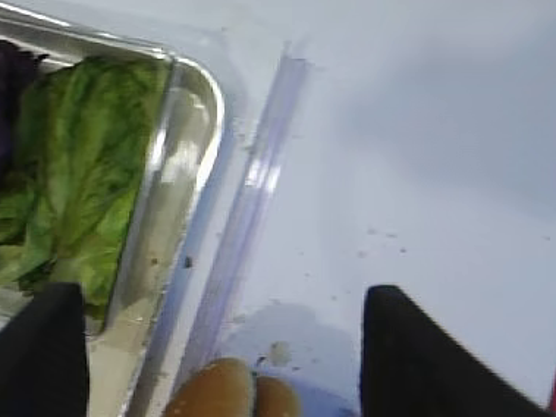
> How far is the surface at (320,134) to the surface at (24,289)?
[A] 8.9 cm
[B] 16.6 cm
B
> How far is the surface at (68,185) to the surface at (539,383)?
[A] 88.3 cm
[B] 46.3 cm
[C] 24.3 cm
C
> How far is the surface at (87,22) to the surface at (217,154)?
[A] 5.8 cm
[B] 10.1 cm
B
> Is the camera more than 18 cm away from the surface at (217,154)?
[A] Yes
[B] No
A
